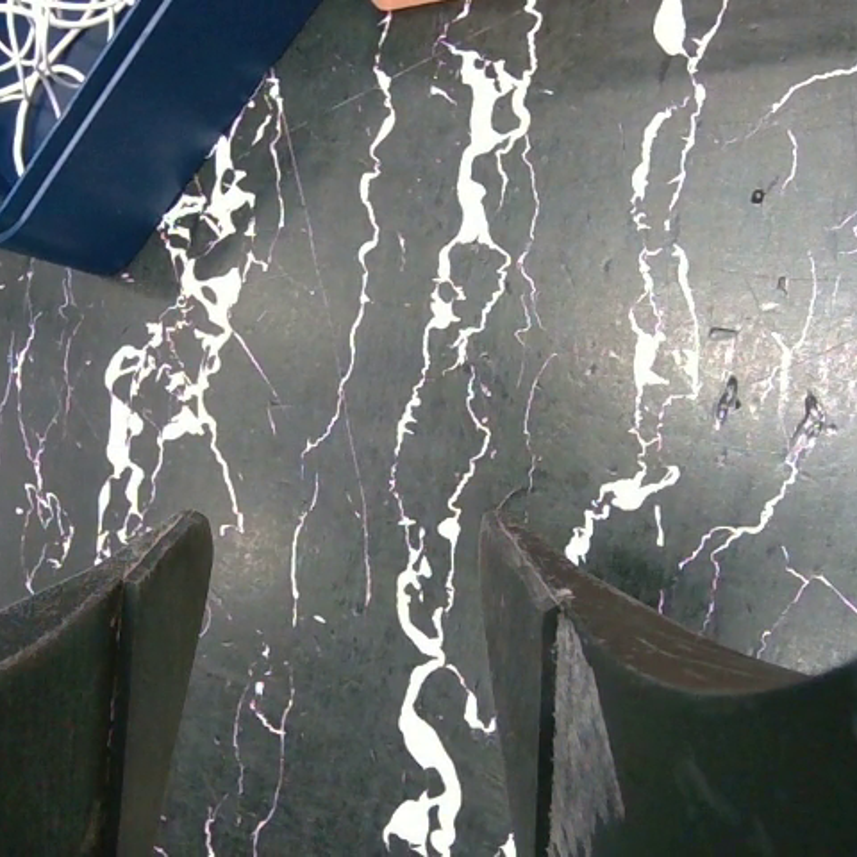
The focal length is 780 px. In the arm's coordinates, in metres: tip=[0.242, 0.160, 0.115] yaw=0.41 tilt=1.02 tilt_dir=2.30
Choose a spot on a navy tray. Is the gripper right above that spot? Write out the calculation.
Navy tray: at (181, 66)
Where the gripper would land: (500, 512)
Gap right in the image ≈ -0.094 m
Gap up in the image ≈ 0.147 m
Image right, in the arm's axes = (cos(yaw), sin(yaw)) = (cos(0.41), sin(0.41)) = (0.917, 0.399)
Image up, in the arm's axes = (-sin(yaw), cos(yaw)) = (-0.399, 0.917)
Move = gap right × image right + gap up × image up = -0.094 × (0.917, 0.399) + 0.147 × (-0.399, 0.917) = (-0.145, 0.097) m
Target = tip + move = (0.242, 0.160) + (-0.145, 0.097) = (0.097, 0.257) m
Distance to move = √((-0.145)² + 0.097²) = 0.174 m
Lined up (within 0.02 m)? 0.174 ≥ 0.02, so no
